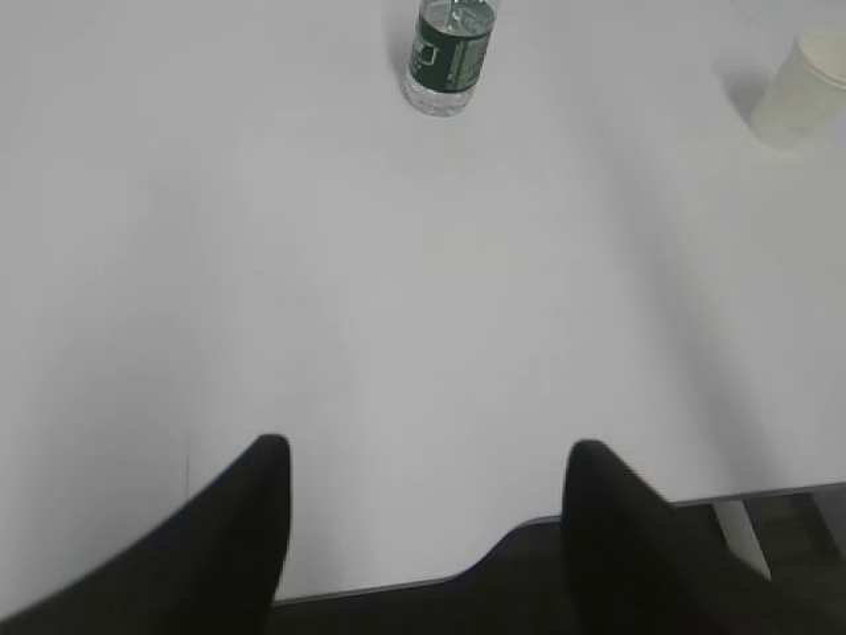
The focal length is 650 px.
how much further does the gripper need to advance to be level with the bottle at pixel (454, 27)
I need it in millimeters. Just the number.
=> 417
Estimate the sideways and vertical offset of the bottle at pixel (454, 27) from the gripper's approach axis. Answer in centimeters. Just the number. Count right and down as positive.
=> [1.8, -8.4]
